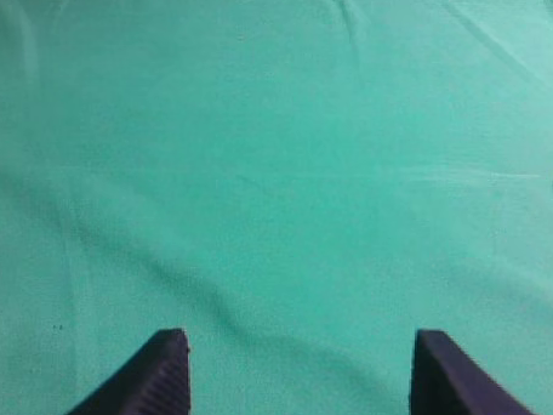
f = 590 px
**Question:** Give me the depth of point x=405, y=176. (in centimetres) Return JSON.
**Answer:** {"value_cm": 38.3}

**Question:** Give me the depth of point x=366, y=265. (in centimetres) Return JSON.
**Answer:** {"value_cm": 32.0}

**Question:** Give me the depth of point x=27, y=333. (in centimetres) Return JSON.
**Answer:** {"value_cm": 29.3}

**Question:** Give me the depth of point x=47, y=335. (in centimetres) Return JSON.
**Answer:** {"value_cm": 29.1}

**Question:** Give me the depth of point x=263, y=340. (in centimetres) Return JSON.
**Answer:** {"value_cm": 28.2}

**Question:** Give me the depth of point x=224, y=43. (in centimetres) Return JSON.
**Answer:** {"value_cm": 54.1}

